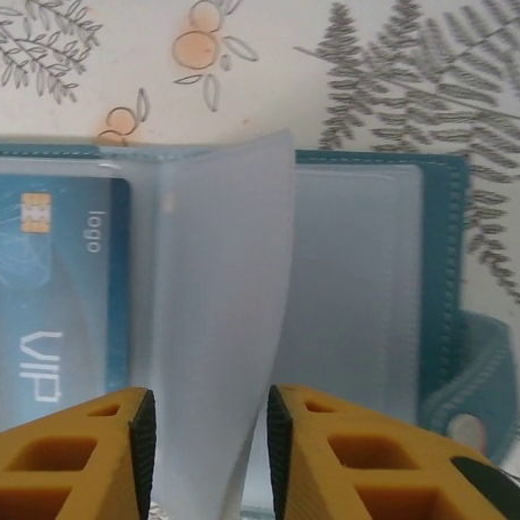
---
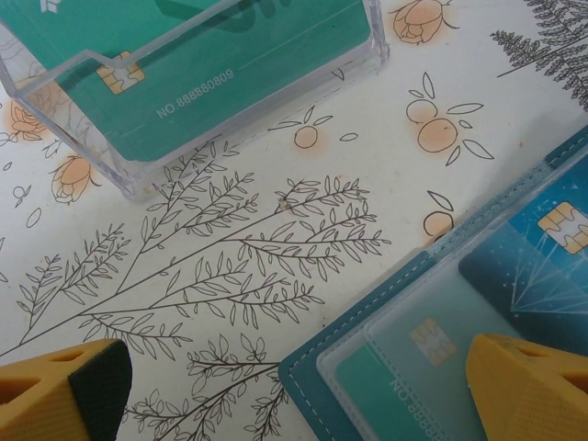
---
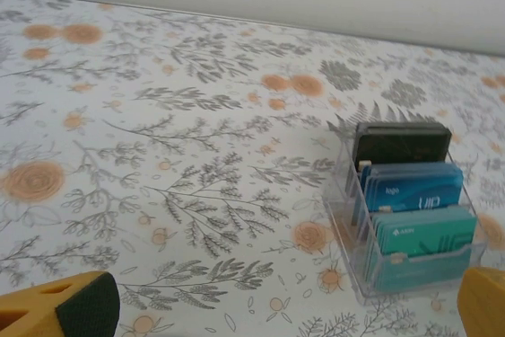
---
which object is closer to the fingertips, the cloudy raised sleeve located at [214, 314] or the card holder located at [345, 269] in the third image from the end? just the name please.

cloudy raised sleeve

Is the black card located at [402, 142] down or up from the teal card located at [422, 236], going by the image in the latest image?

up

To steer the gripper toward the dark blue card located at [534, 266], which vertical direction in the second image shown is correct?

up

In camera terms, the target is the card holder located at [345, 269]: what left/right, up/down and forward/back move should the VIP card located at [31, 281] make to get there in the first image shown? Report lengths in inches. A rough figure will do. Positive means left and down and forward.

-3, 0, 0

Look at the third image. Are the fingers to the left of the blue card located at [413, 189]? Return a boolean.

True

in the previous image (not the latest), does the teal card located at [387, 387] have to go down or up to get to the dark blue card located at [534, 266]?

up

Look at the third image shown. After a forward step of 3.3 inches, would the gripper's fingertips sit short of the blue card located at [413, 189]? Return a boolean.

True

